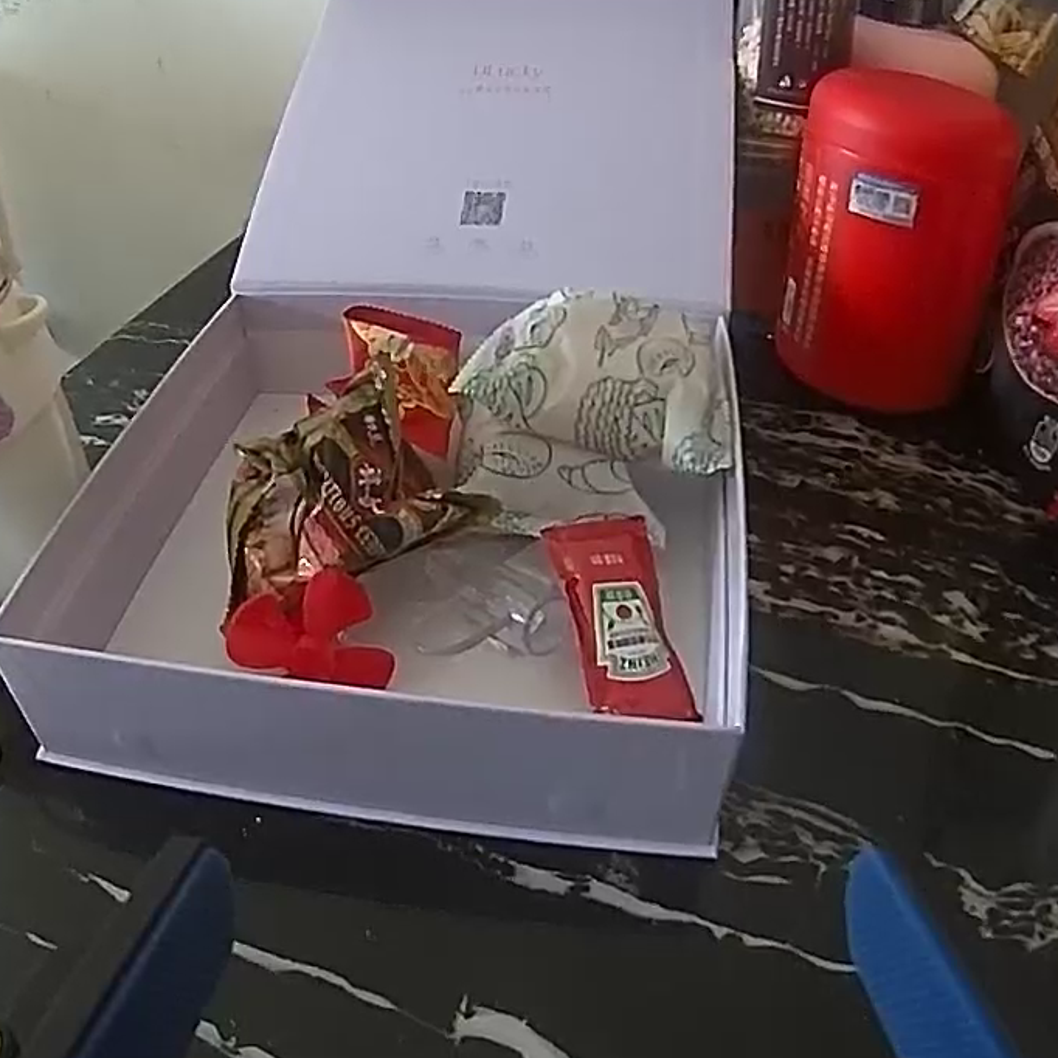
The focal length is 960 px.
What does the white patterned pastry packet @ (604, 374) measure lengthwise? Approx. 3.8 inches.
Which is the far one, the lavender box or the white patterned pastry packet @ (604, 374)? The lavender box.
